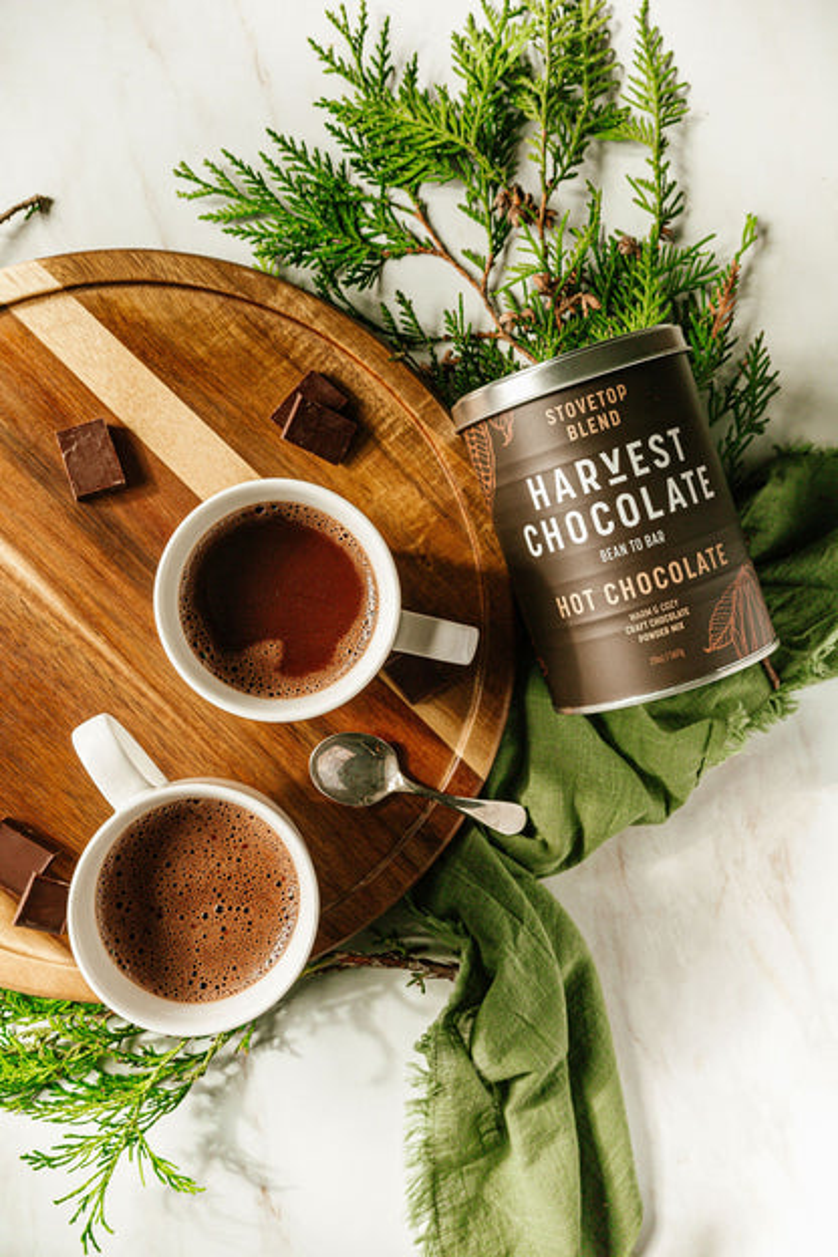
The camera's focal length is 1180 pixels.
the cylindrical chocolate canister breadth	80 mm.
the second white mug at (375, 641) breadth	83 mm.
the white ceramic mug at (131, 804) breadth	89 mm.
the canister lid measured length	82 mm.
